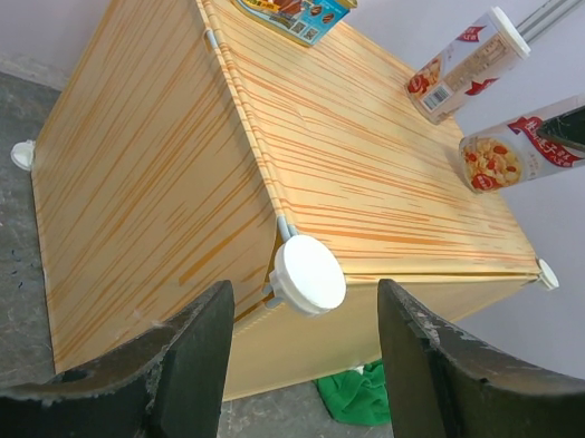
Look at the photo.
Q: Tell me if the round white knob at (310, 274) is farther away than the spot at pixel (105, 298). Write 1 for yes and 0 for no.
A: 0
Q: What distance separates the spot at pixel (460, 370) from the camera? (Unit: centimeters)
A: 7.2 cm.
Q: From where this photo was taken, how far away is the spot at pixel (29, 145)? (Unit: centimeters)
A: 48.8 cm.
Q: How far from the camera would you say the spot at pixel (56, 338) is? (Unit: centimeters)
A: 39.2 cm.
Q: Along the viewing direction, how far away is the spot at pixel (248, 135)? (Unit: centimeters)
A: 22.3 cm.
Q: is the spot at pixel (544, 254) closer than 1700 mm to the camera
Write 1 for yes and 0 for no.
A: 1
